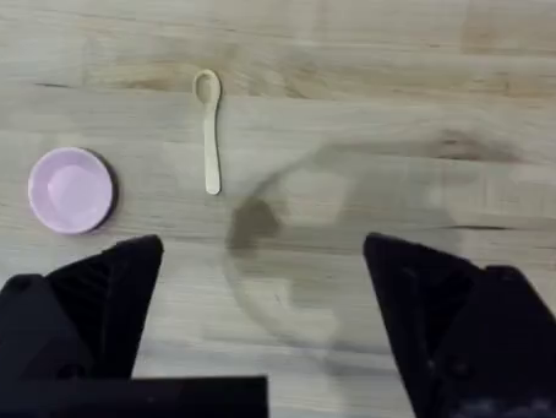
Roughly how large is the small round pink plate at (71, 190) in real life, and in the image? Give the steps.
Actual size ≈ 8.3 cm
Opposite edges: (28, 191), (118, 191)
Apparent size = 118 − 28 = 90 px
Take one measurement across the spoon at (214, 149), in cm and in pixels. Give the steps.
Actual size ≈ 11.2 cm
Opposite edges: (205, 69), (220, 193)
Apparent size = √((220 − 205)² + (193 − 69)²) = 125 px
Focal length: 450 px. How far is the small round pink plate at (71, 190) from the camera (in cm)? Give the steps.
Distance = focal length × actual size / apparent size = 450 × 8.3 / 90 = 41.5 cm
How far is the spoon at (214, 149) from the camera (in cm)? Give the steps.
Distance = focal length × actual size / apparent size = 450 × 11.2 / 125 = 40.3 cm
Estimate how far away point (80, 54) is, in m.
0.410
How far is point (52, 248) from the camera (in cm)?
42.2
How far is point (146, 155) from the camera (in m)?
0.411
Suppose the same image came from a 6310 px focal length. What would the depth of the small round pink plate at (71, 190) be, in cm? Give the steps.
Distance = focal length × actual size / apparent size = 6310 × 8.3 / 90 = 581.9 cm
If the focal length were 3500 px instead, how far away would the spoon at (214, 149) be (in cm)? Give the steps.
Distance = focal length × actual size / apparent size = 3500 × 11.2 / 125 = 313.6 cm
